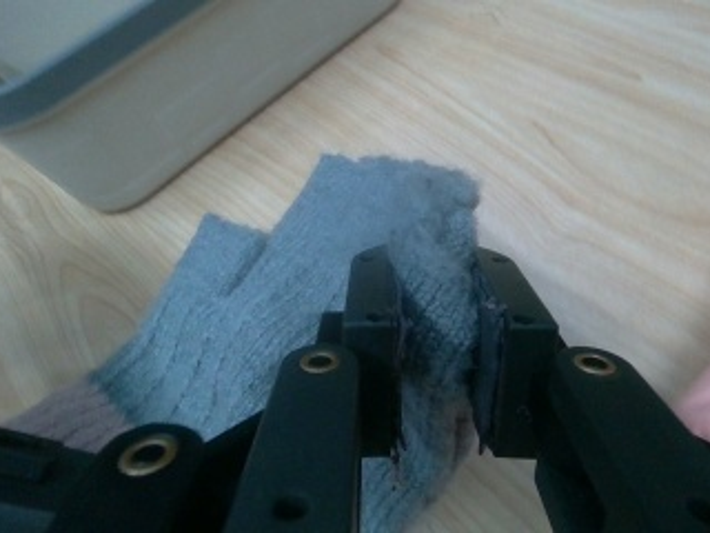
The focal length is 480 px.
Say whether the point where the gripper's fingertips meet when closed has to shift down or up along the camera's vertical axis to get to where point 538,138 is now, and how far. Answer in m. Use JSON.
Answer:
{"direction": "up", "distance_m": 0.071}

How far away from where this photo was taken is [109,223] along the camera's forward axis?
275 millimetres

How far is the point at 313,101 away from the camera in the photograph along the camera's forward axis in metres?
0.289

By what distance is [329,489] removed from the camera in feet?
0.162

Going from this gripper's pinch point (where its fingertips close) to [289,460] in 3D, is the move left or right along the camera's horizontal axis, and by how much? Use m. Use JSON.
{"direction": "left", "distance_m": 0.022}

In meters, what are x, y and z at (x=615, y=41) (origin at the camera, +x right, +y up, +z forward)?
(0.146, 0.126, 0.261)

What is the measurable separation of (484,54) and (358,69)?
0.249 ft

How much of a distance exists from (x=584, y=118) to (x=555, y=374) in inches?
8.32

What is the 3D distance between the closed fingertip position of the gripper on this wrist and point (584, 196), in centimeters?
14.4

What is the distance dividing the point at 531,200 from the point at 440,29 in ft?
0.469

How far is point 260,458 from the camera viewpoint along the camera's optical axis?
0.176 feet

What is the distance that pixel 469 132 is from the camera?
0.251 meters

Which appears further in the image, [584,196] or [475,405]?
[584,196]

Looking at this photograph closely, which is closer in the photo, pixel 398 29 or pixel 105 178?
pixel 105 178

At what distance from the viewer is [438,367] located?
0.292ft

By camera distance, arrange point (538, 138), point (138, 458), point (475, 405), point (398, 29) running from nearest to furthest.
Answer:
point (138, 458)
point (475, 405)
point (538, 138)
point (398, 29)

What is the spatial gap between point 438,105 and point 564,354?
0.721 ft

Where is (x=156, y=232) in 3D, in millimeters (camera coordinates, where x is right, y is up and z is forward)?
(-106, 18, 264)

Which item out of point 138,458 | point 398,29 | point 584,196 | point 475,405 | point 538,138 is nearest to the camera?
point 138,458

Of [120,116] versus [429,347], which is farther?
[120,116]

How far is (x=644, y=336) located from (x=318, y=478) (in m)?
0.173

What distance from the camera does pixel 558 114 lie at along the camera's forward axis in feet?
0.800

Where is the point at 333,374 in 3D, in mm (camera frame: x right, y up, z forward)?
(-3, -15, 69)

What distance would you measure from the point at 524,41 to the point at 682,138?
10.7 cm

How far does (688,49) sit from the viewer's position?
0.245 metres

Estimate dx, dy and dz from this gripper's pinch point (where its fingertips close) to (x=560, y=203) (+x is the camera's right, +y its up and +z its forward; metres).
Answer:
(0.080, 0.036, 0.106)

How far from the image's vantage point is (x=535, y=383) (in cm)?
7.5
